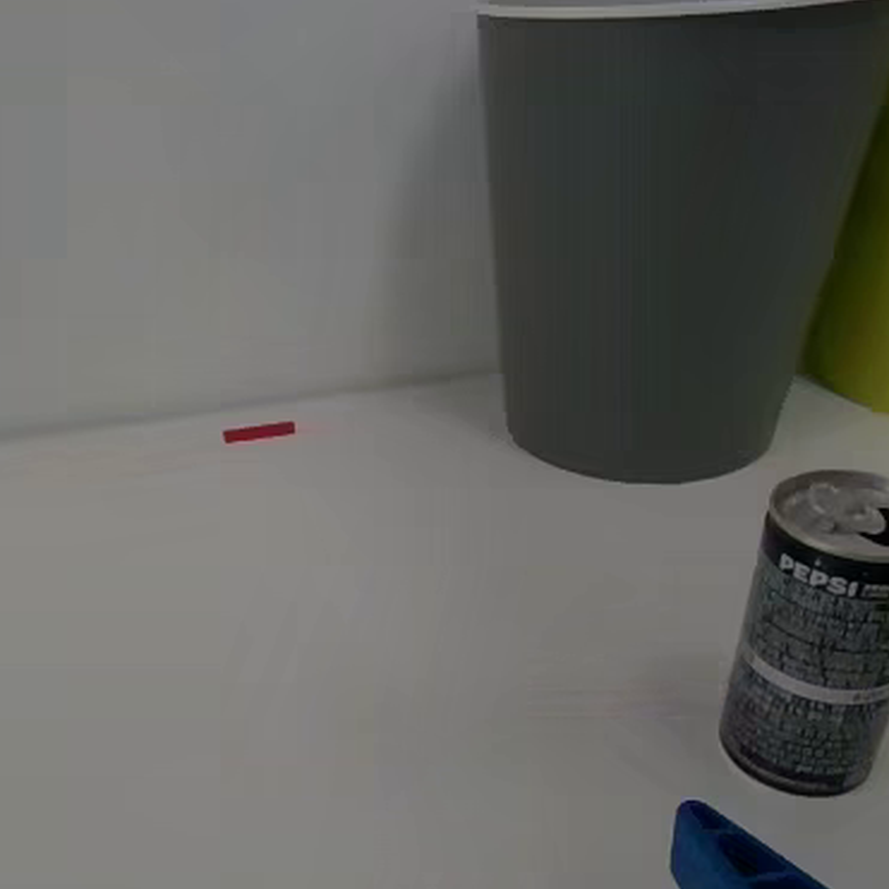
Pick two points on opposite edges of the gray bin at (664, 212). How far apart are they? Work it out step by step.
Actual size ≈ 16.4 cm
Opposite edges: (494, 236), (838, 220)
Apparent size = sqrt((838 - 494)^2 + (236 - 220)^2) = 344 px
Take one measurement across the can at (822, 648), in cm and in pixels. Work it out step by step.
Actual size ≈ 11.1 cm
Opposite edges: (791, 791), (862, 473)
Apparent size = sqrt((862 - 791)^2 + (791 - 473)^2) = 326 px
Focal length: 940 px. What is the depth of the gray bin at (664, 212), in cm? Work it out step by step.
Depth = focal length * actual size / apparent size = 940 * 16.4 / 344 = 44.8 cm
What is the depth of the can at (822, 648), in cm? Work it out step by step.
Depth = focal length * actual size / apparent size = 940 * 11.1 / 326 = 32.0 cm
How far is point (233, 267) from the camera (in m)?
0.579
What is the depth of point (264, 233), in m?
0.571
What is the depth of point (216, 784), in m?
0.349
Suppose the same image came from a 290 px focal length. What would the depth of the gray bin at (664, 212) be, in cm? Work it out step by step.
Depth = focal length * actual size / apparent size = 290 * 16.4 / 344 = 13.8 cm
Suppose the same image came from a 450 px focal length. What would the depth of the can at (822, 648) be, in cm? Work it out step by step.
Depth = focal length * actual size / apparent size = 450 * 11.1 / 326 = 15.3 cm
